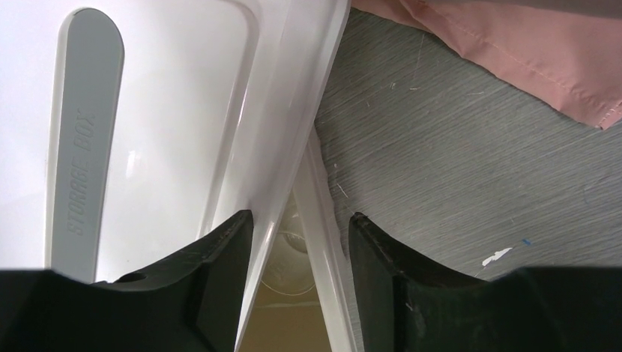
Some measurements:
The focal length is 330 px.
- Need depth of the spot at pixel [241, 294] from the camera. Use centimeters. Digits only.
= 12.3
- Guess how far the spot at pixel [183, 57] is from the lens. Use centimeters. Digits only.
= 14.5
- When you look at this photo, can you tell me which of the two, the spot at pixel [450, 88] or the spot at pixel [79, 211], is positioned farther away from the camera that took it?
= spot at pixel [450, 88]
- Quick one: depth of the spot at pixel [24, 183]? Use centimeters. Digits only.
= 17.5
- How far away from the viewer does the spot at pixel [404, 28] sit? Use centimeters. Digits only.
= 26.5
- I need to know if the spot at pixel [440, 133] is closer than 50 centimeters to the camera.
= Yes.
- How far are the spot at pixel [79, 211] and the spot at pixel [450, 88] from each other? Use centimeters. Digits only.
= 27.5
